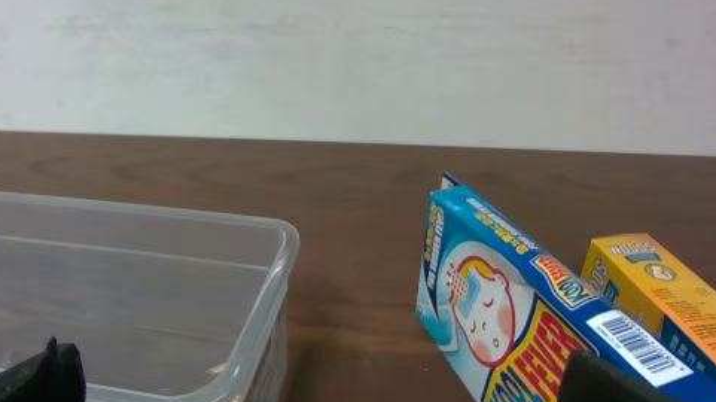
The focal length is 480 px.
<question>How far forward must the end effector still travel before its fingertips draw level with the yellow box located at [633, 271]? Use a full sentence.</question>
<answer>For the fingertips to be even with the yellow box located at [633, 271], the arm must advance 18.2 cm.</answer>
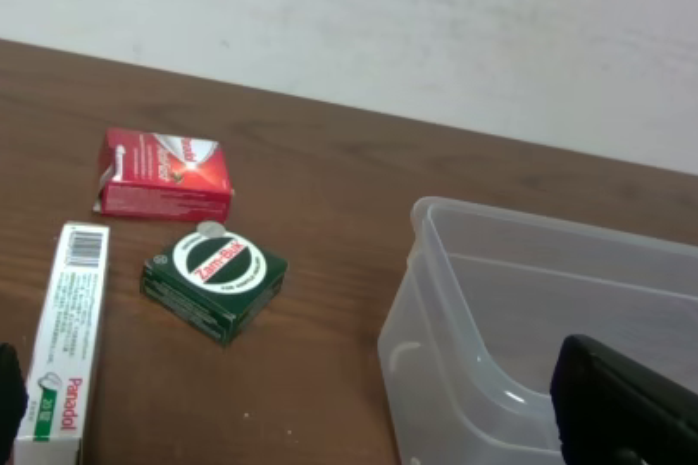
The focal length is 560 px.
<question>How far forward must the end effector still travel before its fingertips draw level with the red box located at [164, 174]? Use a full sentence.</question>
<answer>For the fingertips to be even with the red box located at [164, 174], the arm must advance 27.3 cm.</answer>
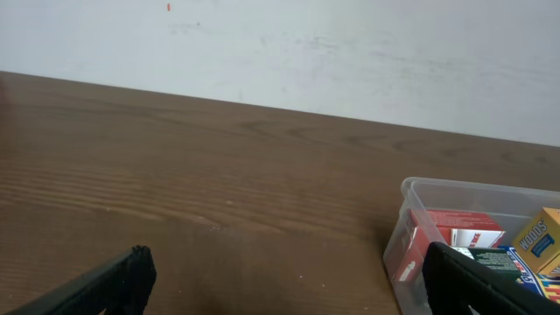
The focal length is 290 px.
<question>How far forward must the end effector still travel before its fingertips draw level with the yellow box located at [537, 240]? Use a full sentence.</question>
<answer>For the fingertips to be even with the yellow box located at [537, 240], the arm must advance 14.9 cm.</answer>
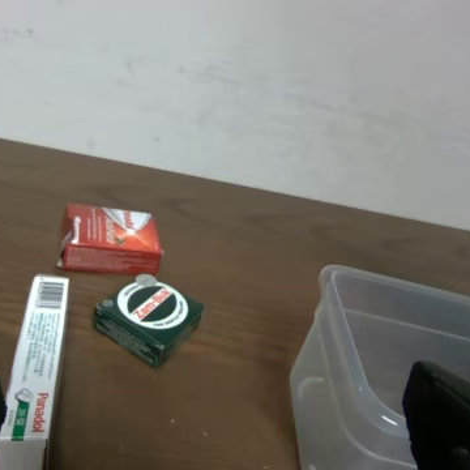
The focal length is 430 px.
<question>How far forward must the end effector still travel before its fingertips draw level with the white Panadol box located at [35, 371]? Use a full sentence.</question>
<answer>For the fingertips to be even with the white Panadol box located at [35, 371], the arm must advance 10.0 cm.</answer>
